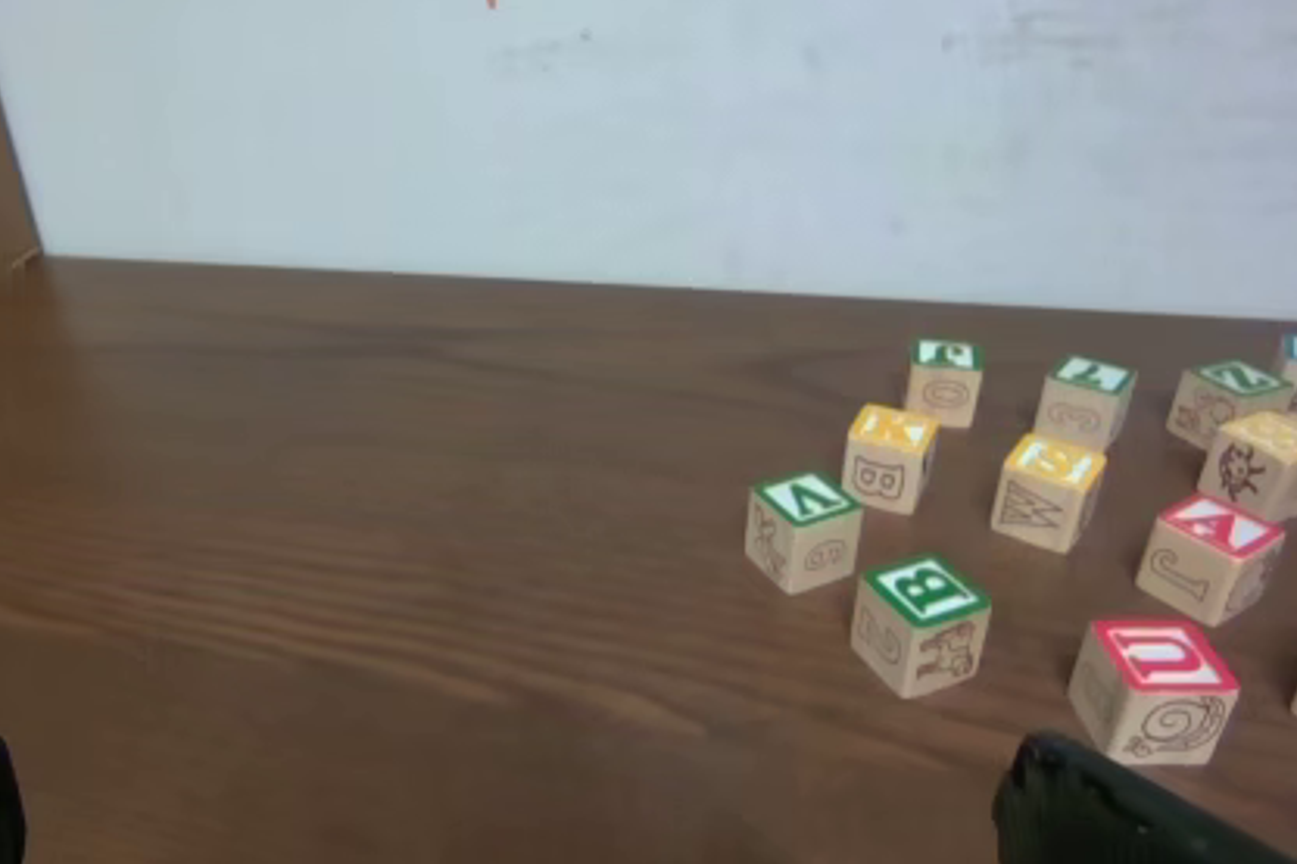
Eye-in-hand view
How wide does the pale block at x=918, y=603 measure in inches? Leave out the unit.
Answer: 1.8
